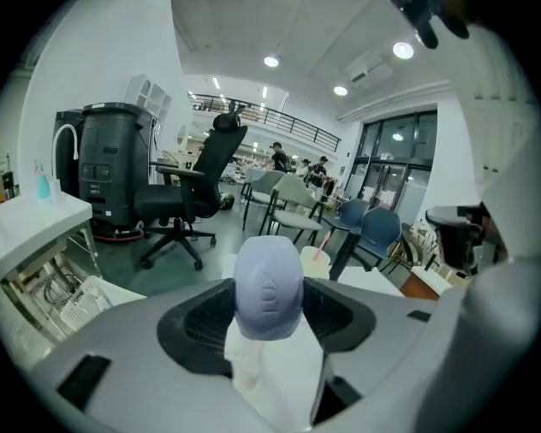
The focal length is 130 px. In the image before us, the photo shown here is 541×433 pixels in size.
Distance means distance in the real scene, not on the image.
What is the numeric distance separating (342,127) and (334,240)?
20.168 feet

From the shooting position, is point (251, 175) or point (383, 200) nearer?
point (251, 175)

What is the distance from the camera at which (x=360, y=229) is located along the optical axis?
1345 mm

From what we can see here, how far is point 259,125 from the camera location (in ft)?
15.921

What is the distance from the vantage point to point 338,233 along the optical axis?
2.567 m

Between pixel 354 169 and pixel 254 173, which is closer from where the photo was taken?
pixel 254 173

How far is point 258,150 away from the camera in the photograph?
19.173 ft

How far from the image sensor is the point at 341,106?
466.4 cm

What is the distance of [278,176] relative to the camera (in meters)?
1.273

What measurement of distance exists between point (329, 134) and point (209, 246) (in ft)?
22.430

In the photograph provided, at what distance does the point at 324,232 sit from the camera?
2.280 meters

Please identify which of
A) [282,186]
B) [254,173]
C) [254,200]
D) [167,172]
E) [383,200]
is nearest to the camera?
[167,172]

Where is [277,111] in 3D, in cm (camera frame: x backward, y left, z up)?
(-489.1, -34.0, 473.6)

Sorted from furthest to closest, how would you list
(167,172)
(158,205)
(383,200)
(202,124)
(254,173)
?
(202,124) > (383,200) > (254,173) > (158,205) > (167,172)

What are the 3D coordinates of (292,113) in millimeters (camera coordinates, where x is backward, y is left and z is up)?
(-5064, -1030, 4825)

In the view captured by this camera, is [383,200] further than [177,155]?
Yes

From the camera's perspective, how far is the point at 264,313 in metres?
0.078

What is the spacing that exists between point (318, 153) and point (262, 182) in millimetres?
5450

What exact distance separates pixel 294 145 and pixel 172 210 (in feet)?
19.528

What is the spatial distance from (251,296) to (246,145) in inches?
268.84

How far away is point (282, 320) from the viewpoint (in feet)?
0.266

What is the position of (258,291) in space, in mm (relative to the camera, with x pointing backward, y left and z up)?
(-79, 8, -50)

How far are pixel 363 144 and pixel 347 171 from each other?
57.26 inches
